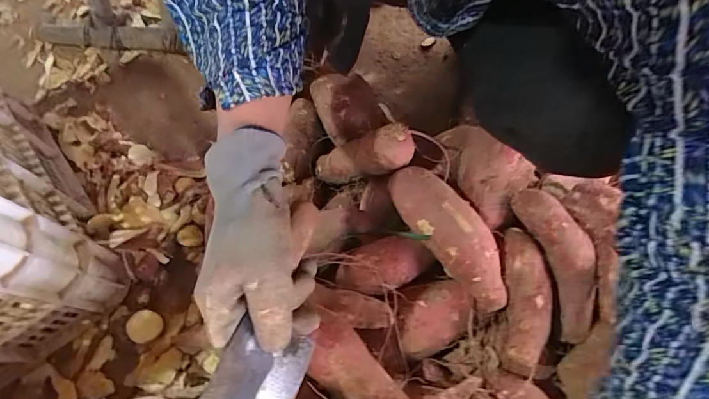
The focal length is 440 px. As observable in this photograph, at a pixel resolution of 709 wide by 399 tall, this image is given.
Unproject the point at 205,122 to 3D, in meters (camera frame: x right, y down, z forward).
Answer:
(-0.212, -0.109, 0.622)

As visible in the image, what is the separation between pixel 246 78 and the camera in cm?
33.1

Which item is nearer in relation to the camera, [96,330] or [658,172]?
[658,172]

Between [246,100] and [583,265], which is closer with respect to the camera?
[246,100]

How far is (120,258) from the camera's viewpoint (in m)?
0.533

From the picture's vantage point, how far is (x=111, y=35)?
65.7 cm

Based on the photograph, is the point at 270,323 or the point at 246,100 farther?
the point at 246,100

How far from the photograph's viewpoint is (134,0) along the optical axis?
2.327 feet

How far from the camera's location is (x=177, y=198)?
0.567 m

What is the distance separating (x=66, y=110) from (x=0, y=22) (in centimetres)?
21.6

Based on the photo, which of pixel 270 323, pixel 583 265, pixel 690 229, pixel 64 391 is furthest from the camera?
pixel 64 391

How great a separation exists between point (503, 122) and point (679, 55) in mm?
172

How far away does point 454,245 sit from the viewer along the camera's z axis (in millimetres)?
397

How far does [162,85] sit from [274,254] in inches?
18.34

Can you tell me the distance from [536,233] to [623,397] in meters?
0.193

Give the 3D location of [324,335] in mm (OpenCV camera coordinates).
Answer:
(-25, 110, 354)

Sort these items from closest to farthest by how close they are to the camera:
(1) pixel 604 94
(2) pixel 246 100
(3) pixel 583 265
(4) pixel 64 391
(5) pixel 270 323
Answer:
(1) pixel 604 94
(5) pixel 270 323
(2) pixel 246 100
(3) pixel 583 265
(4) pixel 64 391

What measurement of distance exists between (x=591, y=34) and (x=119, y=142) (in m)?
0.585

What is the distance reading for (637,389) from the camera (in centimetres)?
23.1

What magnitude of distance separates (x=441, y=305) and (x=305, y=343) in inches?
5.56

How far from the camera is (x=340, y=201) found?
53.8 cm

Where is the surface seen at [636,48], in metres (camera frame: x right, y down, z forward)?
(0.123, -0.066, 0.191)

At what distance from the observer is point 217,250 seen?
0.301 metres
